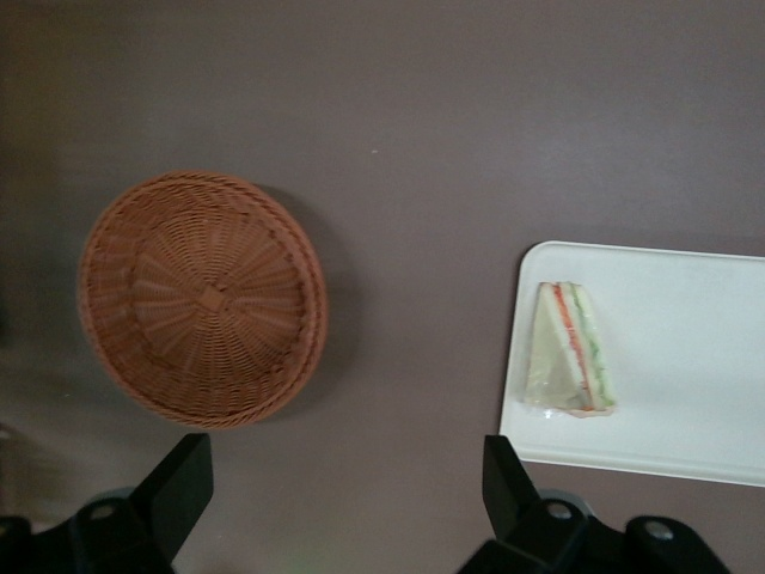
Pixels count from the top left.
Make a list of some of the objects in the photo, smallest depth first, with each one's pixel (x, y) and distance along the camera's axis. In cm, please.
white tray: [684, 333]; 51.8 cm
wrapped triangle sandwich: [567, 372]; 52.9 cm
brown wicker basket: [200, 294]; 55.6 cm

